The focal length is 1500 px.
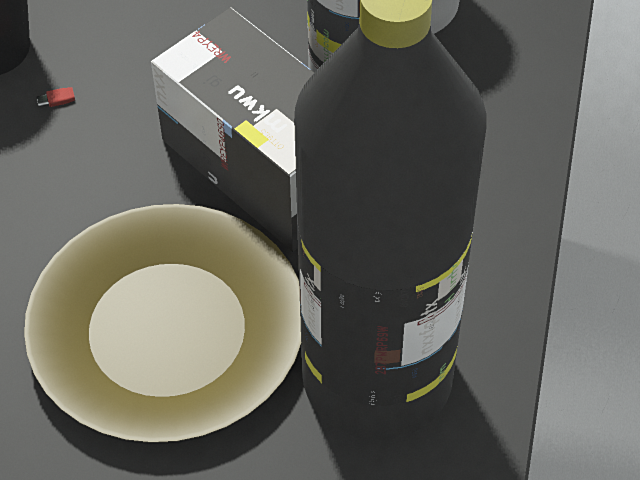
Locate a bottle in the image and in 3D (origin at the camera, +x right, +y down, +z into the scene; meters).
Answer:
(385, 221), at (0.030, -0.008, 0.679)

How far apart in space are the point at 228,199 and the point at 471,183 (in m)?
0.290

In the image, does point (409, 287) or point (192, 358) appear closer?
point (409, 287)

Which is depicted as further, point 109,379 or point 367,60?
point 109,379

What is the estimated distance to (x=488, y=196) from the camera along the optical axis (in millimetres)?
950

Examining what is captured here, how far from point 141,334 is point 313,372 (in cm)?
11.9

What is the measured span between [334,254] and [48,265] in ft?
0.829

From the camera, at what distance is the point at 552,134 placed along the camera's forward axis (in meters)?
0.978

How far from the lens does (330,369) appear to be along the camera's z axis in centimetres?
80.6

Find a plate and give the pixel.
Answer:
[164, 323]

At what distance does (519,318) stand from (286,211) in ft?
0.502

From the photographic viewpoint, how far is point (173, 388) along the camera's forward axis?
2.845 feet

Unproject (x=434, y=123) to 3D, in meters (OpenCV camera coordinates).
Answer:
(0.050, -0.051, 0.651)

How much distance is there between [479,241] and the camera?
3.051ft

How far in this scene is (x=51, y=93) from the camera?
39.16 inches

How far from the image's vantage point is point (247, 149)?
88.5cm

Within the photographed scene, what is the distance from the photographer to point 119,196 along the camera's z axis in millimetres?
952

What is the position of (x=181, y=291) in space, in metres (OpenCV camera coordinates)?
(-0.083, 0.031, 0.905)

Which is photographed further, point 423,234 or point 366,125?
point 423,234
